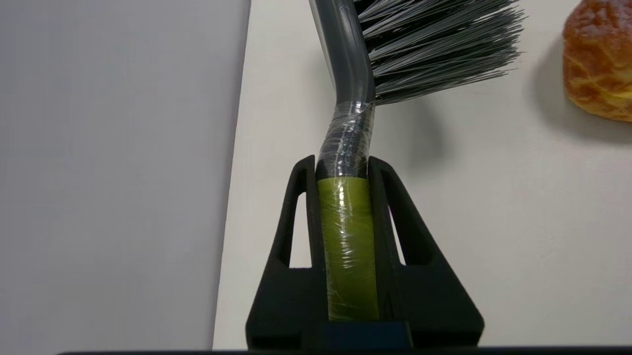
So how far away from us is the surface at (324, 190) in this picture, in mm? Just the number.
114

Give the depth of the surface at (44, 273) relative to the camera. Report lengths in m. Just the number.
0.204

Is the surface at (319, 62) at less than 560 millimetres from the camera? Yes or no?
Yes.

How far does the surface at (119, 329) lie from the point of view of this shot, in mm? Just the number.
240

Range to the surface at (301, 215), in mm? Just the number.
271

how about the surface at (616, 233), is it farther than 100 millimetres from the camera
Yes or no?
Yes.

